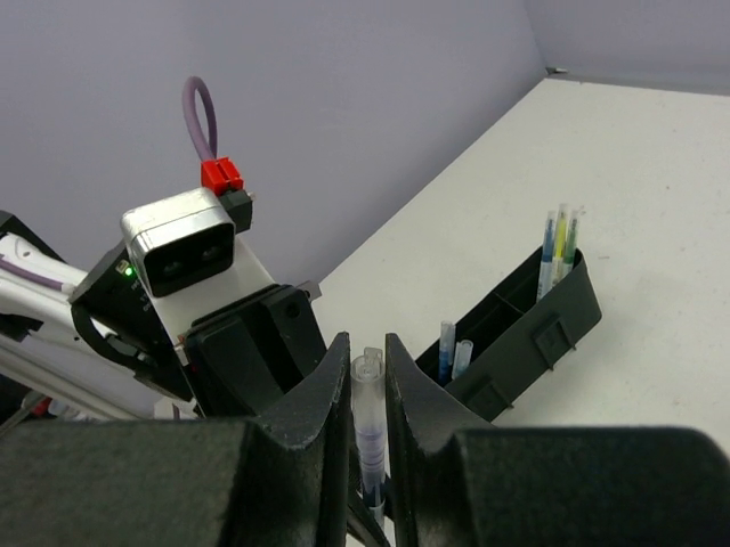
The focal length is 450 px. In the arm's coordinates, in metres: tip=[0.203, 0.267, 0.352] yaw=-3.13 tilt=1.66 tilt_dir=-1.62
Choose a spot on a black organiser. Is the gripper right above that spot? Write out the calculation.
Black organiser: at (520, 335)
Where the gripper would land: below the image
Error right in the image: about 0.006 m
Error up in the image: about 0.180 m
Image right, in the arm's axes = (cos(yaw), sin(yaw)) = (cos(-3.13), sin(-3.13)) = (-1.000, -0.012)
Image up, in the arm's axes = (-sin(yaw), cos(yaw)) = (0.012, -1.000)
Move = error right * image right + error up * image up = 0.006 * (-1.000, -0.012) + 0.180 * (0.012, -1.000) = (-0.004, -0.180) m
Goal = tip + move = (0.203, 0.267) + (-0.004, -0.180) = (0.199, 0.087) m
Length of the move = sqrt((-0.004)^2 + (-0.180)^2) = 0.180 m
Lined up (within 0.02 m)? 0.180 >= 0.02, so no
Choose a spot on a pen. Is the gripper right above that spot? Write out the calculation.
Pen: at (545, 262)
Where the gripper would land: below the image
Error right in the image: about 0.052 m
Error up in the image: about 0.249 m
Image right, in the arm's axes = (cos(yaw), sin(yaw)) = (cos(-3.13), sin(-3.13)) = (-1.000, -0.012)
Image up, in the arm's axes = (-sin(yaw), cos(yaw)) = (0.012, -1.000)
Move = error right * image right + error up * image up = 0.052 * (-1.000, -0.012) + 0.249 * (0.012, -1.000) = (-0.049, -0.250) m
Goal = tip + move = (0.203, 0.267) + (-0.049, -0.250) = (0.154, 0.017) m
Length of the move = sqrt((-0.049)^2 + (-0.250)^2) = 0.255 m
Lined up (within 0.02 m)? 0.255 >= 0.02, so no
